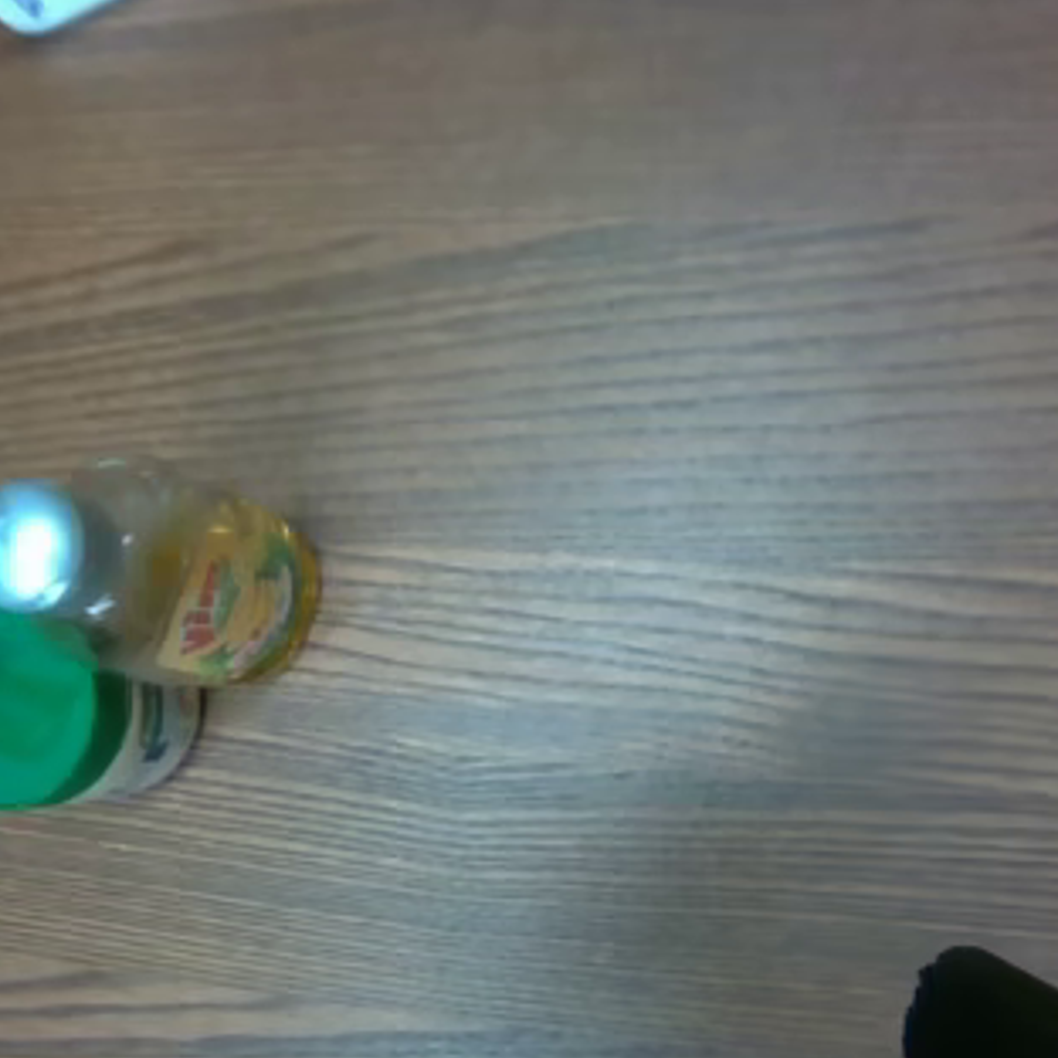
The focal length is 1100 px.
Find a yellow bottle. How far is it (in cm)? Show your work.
Position in the image: (137, 554)
Endpoints: (102, 662), (179, 477)
Apparent span = √((179 - 102)² + (662 - 477)²) = 200 px
Actual span ≈ 5.4 cm
Depth = focal length × actual span / apparent span = 1100 × 5.4 / 200 = 29.7 cm
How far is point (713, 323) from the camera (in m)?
0.381
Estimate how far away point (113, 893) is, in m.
0.413
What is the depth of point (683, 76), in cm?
39.2
